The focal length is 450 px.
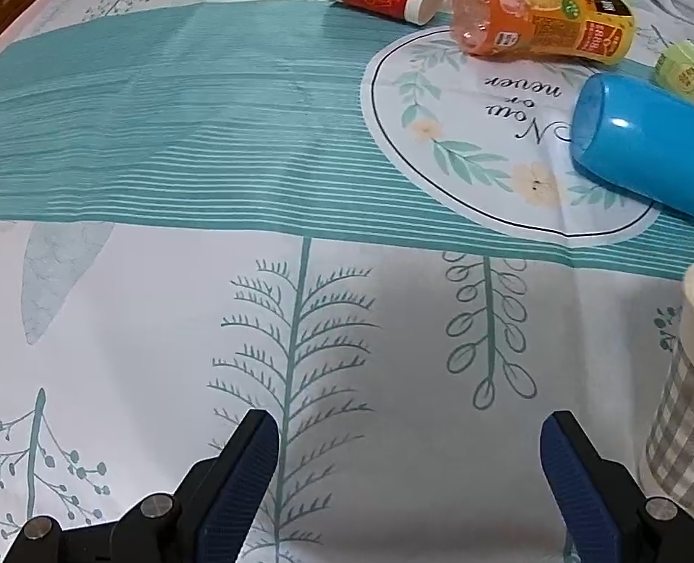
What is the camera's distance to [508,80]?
0.26 metres

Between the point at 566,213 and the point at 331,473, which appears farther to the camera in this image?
the point at 566,213

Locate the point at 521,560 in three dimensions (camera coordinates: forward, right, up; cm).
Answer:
(13.3, 6.2, -10.4)

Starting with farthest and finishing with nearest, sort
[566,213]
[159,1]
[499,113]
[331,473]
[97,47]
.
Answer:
[159,1] → [97,47] → [499,113] → [566,213] → [331,473]

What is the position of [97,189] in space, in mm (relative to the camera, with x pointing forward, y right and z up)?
(215, -139, 51)

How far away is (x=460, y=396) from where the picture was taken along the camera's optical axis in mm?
165

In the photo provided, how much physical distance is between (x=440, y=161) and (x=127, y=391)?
0.607 feet

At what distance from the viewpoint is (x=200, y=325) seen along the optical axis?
17.9 cm

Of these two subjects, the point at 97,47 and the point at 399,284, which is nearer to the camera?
the point at 399,284

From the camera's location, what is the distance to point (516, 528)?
0.457 ft

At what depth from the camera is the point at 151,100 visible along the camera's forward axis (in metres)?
0.25

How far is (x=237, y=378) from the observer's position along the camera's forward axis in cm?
16.9

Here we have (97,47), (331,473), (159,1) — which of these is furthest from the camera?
(159,1)

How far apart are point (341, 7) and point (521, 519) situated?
1.149ft

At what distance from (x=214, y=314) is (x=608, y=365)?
17.2cm

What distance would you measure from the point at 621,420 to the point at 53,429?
0.806 feet

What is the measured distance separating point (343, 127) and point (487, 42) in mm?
115

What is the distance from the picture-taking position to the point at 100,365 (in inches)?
6.68

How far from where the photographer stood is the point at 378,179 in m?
0.21

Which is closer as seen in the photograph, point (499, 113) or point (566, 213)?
point (566, 213)

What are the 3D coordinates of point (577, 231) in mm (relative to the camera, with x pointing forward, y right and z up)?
(203, 115, 26)

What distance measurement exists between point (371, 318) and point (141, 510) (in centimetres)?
12.2

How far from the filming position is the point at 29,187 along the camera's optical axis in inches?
8.65
